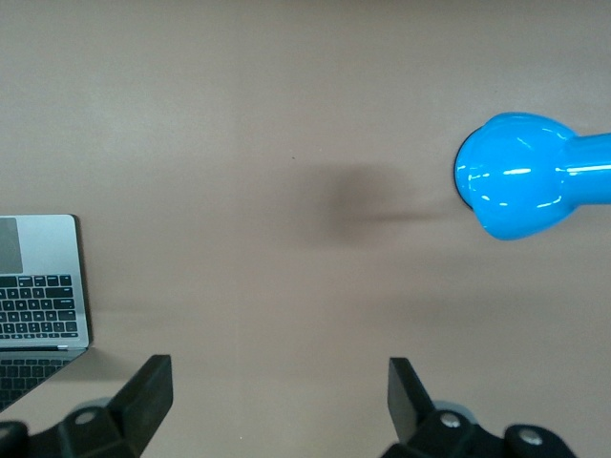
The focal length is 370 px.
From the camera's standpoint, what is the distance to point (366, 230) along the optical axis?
0.564 metres

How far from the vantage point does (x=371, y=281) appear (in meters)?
0.576

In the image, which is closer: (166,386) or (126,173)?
(166,386)

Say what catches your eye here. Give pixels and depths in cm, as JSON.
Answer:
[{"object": "laptop", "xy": [43, 296], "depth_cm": 55.9}]

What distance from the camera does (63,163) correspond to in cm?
54.0

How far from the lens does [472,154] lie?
13.49 inches

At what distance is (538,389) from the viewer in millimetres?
610

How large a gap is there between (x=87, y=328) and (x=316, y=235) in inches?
15.17

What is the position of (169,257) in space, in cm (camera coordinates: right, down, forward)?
(-21.1, 4.1, 56.3)

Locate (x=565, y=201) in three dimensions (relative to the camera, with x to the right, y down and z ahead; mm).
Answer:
(207, -23, 294)

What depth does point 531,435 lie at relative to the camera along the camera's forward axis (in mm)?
94

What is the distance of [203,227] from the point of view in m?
0.558

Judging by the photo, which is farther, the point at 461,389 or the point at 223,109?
the point at 461,389

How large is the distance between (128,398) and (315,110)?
483mm

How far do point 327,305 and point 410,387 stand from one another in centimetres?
46.2

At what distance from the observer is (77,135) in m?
0.534

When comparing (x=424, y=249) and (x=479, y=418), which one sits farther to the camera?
(x=479, y=418)

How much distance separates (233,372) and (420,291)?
326mm
